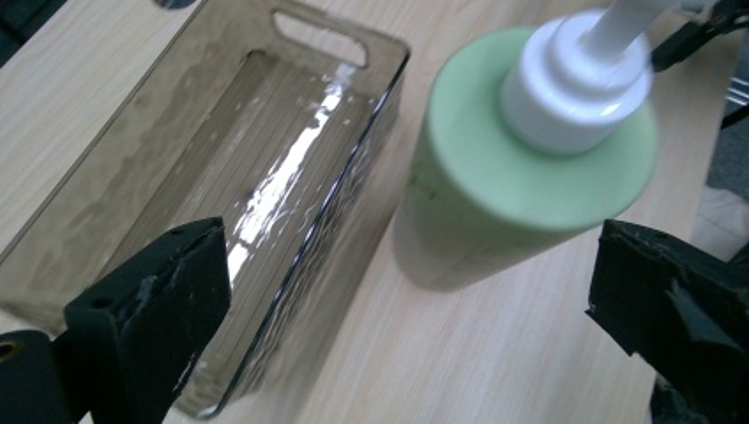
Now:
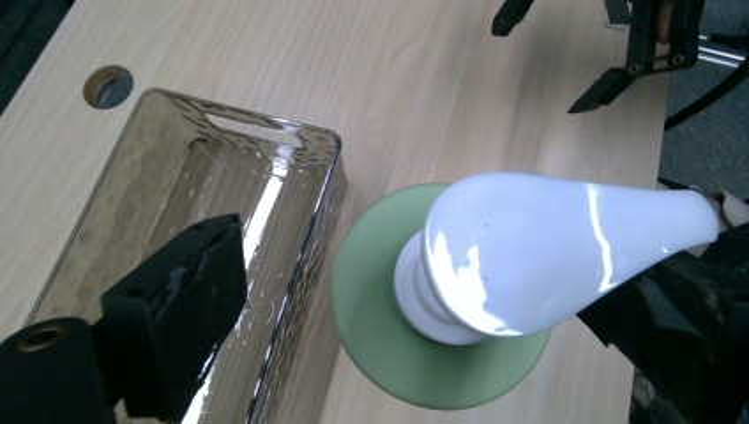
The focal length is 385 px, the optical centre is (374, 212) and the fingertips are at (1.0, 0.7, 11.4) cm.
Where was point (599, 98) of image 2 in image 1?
[673, 54]
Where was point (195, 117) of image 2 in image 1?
[262, 19]
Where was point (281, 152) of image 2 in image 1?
[339, 73]
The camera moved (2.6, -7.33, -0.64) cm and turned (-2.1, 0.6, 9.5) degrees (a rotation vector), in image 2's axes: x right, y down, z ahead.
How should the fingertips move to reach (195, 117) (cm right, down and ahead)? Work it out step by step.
Same point in image 1: (262, 19)
Lens distortion: small
With the camera's turn undone = (262, 19) rotated by (2.1, -0.6, -9.5) degrees = (223, 22)
Shift in y = 22 - 117 = -95 px
Pixels from centre = 22 - 212 = -190 px
Depth = (focal length * move down - pixels from centre * move ahead) / shift = (385 * (-7.33) - (-190) * (-0.64)) / (-95) = (-2822.05 - 121.6) / (-95) = -2943.65 / (-95) = 31.0 cm
Right of the camera ≈ -14.5 cm
Down from the camera ≈ -7.7 cm
From the fingertips = (right, down, depth) - fingertips = (-14.5, -7.7, 31.0) - (1.0, 0.7, 11.4) = (-15.5, -8.4, 19.6) cm
If I closed now, would that point be between the fingertips? no
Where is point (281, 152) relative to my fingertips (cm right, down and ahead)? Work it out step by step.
Same point in image 1: (339, 73)
Lens distortion: small
With the camera's turn undone = (339, 73) rotated by (2.1, -0.6, -9.5) degrees = (310, 65)
Shift in y = 65 - 152 = -87 px
Pixels from centre = 65 - 212 = -147 px
Depth = (focal length * move down - pixels from centre * move ahead) / shift = (385 * (-7.33) - (-147) * (-0.64)) / (-87) = (-2822.05 - 94.08) / (-87) = -2916.13 / (-87) = 33.5 cm
Right of the camera = (x - centre x) * depth / focal length = (281 - 374) * 33.5 / 385 = -8.1 cm
Down from the camera = (y - centre y) * depth / focal length = (152 - 212) * 33.5 / 385 = -5.2 cm
From the fingertips = (right, down, depth) - fingertips = (-8.1, -5.2, 33.5) - (1.0, 0.7, 11.4) = (-9.1, -5.9, 22.1) cm
If I closed now, would that point be between the fingertips? no
